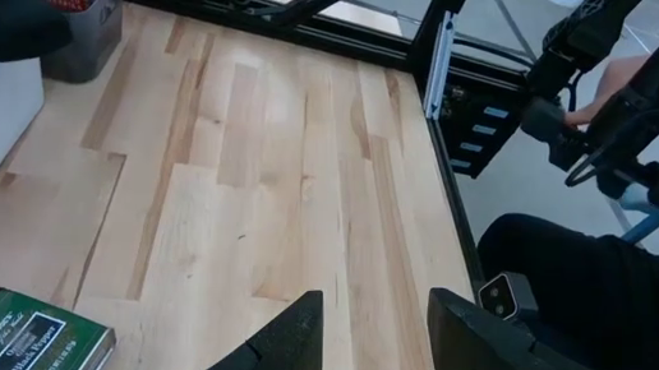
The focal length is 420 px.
What left/right and up/down correction puts the green box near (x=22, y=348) dead ahead of the jaws, in centimetres? Format: JSON Use signs: + is right and up. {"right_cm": -21.0, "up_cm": -10.1}
After going 19 cm forward, am I still short of the green box? Format: JSON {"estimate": false}
